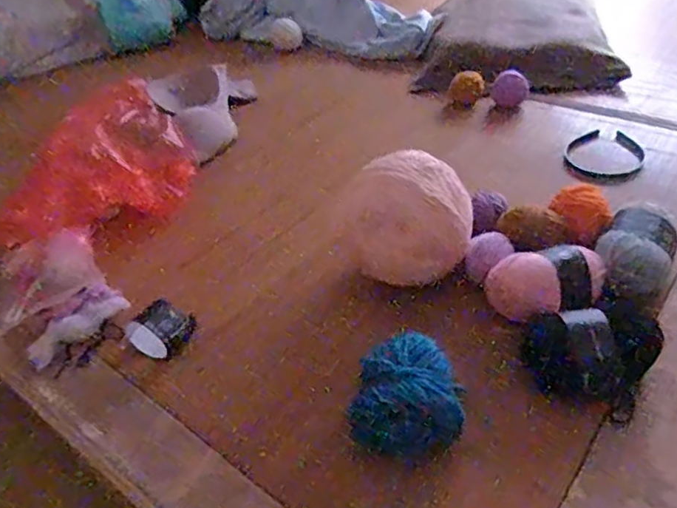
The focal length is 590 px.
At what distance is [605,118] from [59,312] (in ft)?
2.829

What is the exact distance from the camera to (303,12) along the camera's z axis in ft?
4.753

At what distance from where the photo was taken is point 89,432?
1.983 ft

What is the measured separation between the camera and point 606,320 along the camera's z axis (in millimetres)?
576

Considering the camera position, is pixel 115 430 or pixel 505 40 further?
pixel 505 40

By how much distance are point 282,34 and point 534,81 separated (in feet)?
2.200

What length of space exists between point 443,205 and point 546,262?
127mm

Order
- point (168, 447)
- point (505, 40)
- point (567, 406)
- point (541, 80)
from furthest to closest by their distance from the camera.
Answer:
point (505, 40)
point (541, 80)
point (168, 447)
point (567, 406)

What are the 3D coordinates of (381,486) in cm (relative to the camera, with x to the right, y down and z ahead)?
(3.7, 19.4, 49.5)

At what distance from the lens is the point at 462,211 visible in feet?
2.179

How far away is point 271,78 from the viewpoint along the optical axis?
1250 millimetres

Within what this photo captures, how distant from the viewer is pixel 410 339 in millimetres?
545

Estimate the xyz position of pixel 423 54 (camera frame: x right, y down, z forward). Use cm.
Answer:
(18.7, -44.0, 127.2)

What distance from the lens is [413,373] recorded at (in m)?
0.534

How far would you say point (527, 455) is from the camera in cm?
51.0

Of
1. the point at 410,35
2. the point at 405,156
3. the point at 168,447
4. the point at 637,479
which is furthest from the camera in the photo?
the point at 410,35

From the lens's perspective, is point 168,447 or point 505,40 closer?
point 168,447

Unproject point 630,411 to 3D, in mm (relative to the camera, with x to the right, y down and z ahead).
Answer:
(270, 146, 530)

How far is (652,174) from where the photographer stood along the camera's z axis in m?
0.824

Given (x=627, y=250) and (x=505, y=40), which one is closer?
(x=627, y=250)

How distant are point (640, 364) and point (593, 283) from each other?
0.309 ft

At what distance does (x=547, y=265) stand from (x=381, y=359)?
21.8 centimetres

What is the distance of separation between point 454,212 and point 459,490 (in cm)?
29.0
